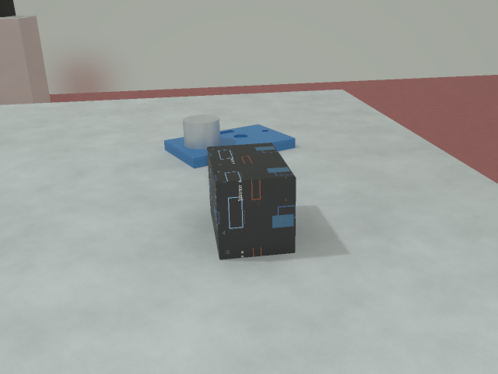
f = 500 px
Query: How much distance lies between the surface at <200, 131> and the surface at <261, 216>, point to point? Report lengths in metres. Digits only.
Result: 0.248
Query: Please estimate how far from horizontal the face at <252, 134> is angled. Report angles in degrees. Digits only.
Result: 0
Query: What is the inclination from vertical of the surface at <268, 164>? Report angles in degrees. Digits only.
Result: 90
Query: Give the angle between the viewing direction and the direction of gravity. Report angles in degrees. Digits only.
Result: 69
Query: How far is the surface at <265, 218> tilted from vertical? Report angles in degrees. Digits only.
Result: 0
